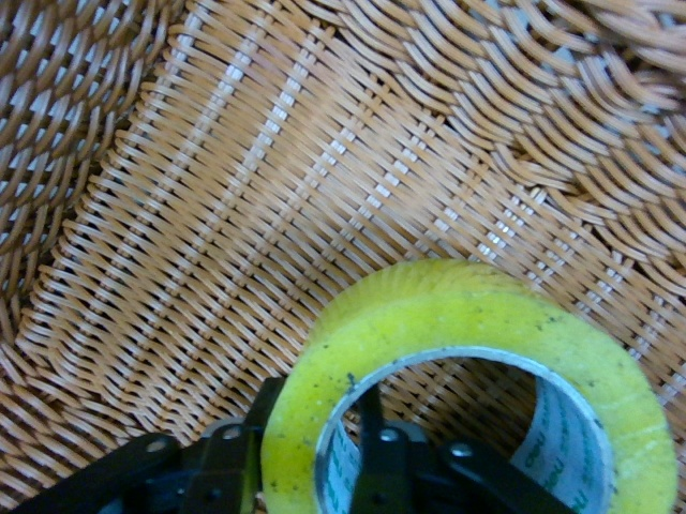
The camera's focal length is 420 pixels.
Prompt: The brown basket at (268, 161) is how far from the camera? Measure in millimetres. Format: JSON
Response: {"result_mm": 154}

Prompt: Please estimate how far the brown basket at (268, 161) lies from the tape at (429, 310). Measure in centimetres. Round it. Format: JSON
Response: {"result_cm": 9}

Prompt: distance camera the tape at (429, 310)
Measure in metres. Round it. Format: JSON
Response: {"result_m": 0.10}

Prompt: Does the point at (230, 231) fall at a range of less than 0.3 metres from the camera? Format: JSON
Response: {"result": true}

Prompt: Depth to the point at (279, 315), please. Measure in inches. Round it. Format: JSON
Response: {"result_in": 6}

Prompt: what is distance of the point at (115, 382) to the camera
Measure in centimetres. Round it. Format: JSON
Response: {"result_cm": 17}

